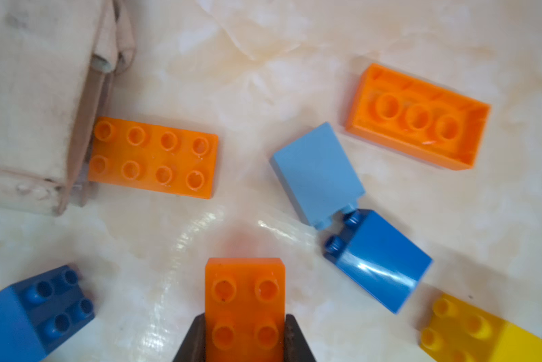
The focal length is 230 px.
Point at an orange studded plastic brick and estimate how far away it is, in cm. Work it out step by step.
Pixel: (245, 282)
Opposite edges: (206, 331), (283, 331)
Size in pixels = 283 − 206 = 77 px
Physical size ≈ 2.8 cm
Depth = focal length × physical size ÷ size in pixels = 230 × 2.8 ÷ 77 = 8.4 cm
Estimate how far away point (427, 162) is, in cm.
12.9
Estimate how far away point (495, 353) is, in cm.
9.6
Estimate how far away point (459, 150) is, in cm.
11.8
